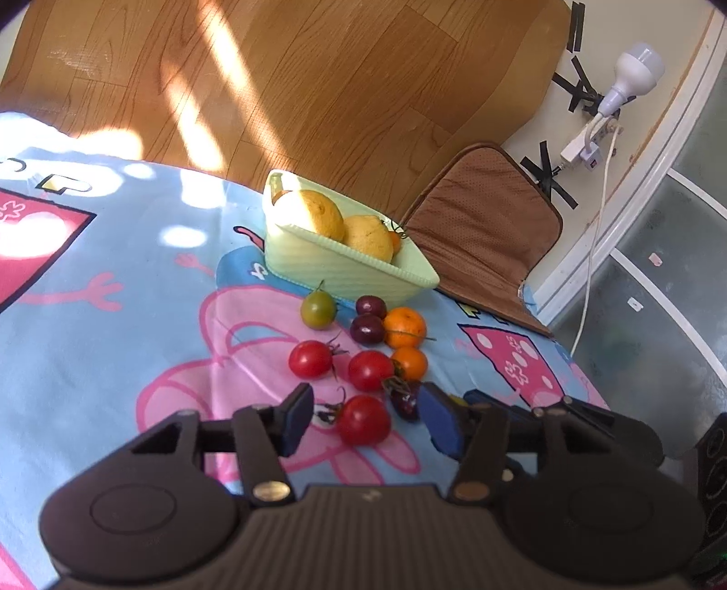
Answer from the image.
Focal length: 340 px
For the red tomato at [369, 367], the width is 24 millimeters.
Of the brown perforated cushion at [483, 224] and the orange tomato at [405, 326], the one nearer the lens is the orange tomato.
The red tomato at [369, 367] sits 215 millimeters from the camera.
